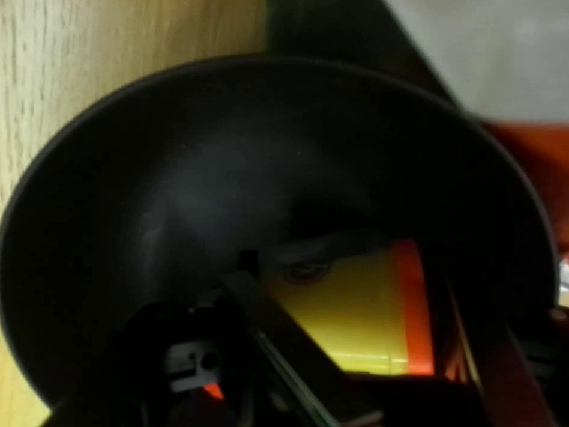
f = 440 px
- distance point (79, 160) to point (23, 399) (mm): 197
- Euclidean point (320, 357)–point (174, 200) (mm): 105
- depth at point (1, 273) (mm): 126
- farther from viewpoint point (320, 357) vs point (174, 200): point (174, 200)
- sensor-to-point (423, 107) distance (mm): 128
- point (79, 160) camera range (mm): 124
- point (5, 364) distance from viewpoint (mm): 232
